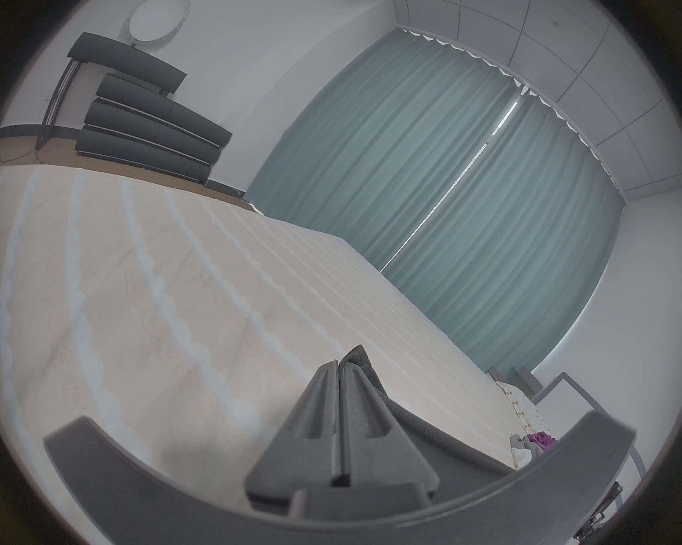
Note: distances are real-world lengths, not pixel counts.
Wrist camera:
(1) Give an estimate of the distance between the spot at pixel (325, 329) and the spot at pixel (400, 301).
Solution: It's about 0.6 metres.
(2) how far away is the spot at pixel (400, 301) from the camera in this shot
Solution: Roughly 0.8 metres from the viewpoint.
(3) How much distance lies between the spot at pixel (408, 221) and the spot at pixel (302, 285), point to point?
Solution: I get 1.2 metres.
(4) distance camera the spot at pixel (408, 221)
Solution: It's roughly 1.3 metres from the lens.
